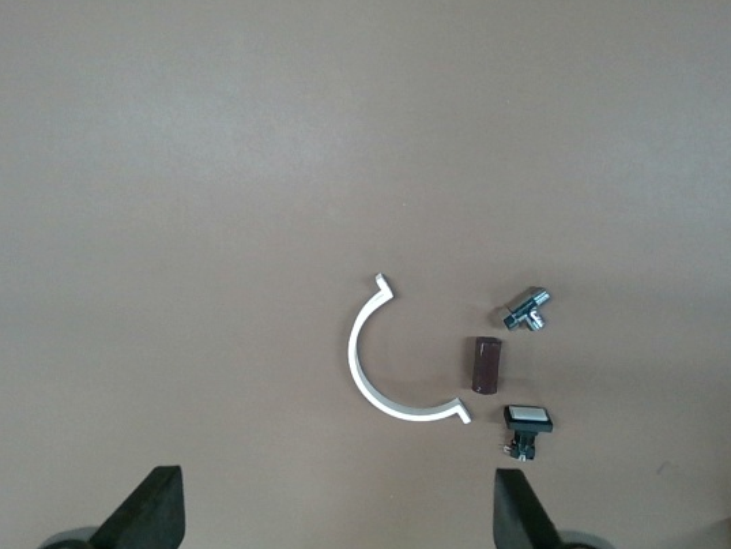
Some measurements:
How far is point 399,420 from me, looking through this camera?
It's about 63.4 centimeters away.
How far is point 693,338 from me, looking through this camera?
It's about 59.4 centimeters away.
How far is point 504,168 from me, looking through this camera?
It's about 58.3 centimeters away.
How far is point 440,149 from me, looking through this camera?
It's about 58.5 centimeters away.
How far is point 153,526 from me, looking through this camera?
It's about 12.9 centimeters away.
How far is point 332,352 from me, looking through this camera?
It's about 62.8 centimeters away.
